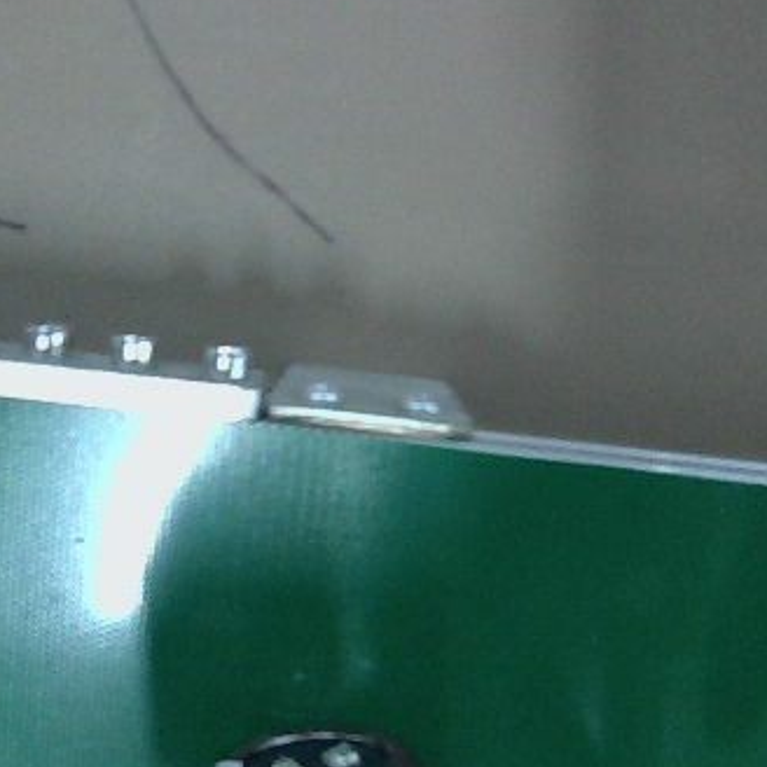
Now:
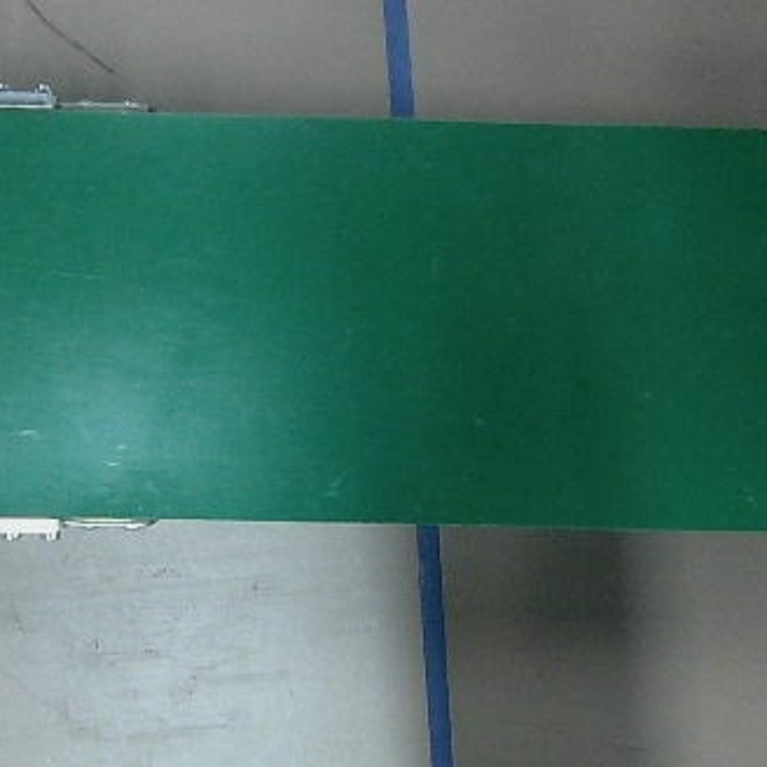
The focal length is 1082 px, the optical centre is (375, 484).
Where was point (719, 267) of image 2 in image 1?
out of view
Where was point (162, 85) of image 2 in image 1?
[427, 278]
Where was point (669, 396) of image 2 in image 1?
out of view
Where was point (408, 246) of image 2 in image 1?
out of view
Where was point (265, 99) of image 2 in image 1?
[626, 325]
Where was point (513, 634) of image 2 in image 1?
out of view
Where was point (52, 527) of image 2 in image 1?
out of view
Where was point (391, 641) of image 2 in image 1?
out of view
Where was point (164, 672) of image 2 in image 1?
out of view
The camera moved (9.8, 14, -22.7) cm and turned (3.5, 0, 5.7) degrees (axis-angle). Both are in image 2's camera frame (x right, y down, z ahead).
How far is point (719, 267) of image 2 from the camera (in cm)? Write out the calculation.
In image 1: out of view, so can't triangulate
Depth by eye: about 41.0 cm
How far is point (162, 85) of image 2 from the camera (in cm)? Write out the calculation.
In image 1: (427, 278)
Lens distortion: small
Corrected for the turn = (427, 278) rotated by (-3.5, 0, -5.7) degrees = (409, 342)
Disparity in y = 342 - 85 = 257 px
Pixels from centre = 342 - 484 = -142 px
Depth = (focal length * move down - pixels from centre * move ahead) / disparity = (1082 * 14 - (-142) * (-22.7)) / 257 = (15148 - 3223.4) / 257 = 11924.6 / 257 = 46.4 cm
